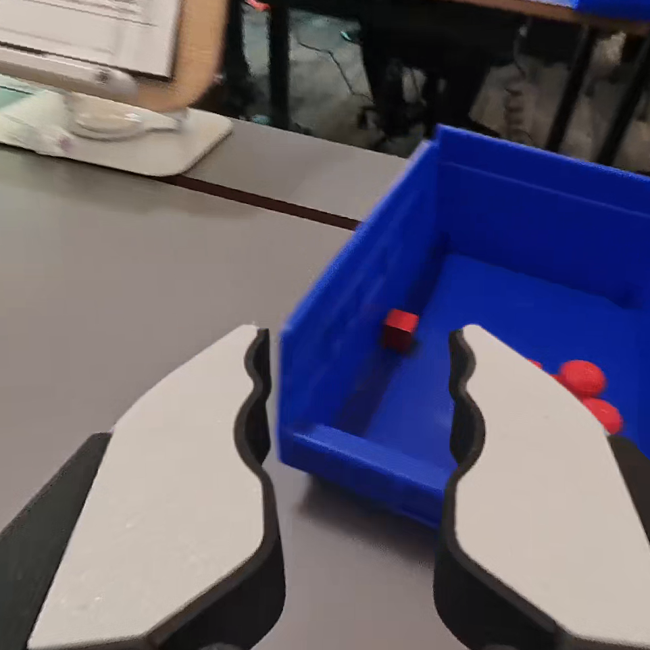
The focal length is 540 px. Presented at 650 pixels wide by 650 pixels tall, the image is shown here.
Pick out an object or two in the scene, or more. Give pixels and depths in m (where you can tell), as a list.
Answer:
- small cube (400, 330): 0.368 m
- sign stand (104, 129): 0.597 m
- studded brick (585, 388)
- bin (398, 476): 0.247 m

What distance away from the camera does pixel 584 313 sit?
431 millimetres

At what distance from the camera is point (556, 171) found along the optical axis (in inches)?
16.34

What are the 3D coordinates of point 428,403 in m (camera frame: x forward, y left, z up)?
(0.347, -0.069, -0.052)

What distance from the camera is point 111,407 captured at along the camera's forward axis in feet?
1.08

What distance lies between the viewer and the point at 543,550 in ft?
0.23

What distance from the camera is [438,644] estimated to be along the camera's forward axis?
0.24 meters

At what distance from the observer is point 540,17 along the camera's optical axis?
1448 mm

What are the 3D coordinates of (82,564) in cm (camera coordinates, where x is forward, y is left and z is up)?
(7.1, 3.1, -3.1)

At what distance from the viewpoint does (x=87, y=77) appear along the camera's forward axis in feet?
1.47

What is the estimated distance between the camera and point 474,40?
151.4cm
